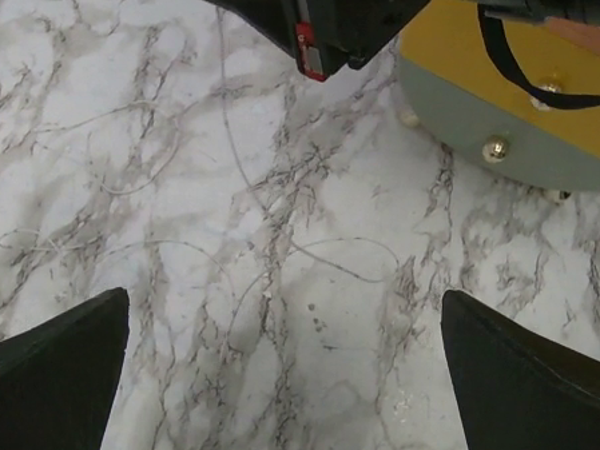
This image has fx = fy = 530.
Q1. How far away from the viewer does the point at [369, 50] sit? [centimeters]
A1. 15.8 cm

Q2. How long would a straight line from the point at [437, 95] to the point at [234, 425] be? [centimeters]
A2. 30.8 cm

Q3. Which is closer: the point at [10, 403], the point at [222, 282]?
A3. The point at [10, 403]

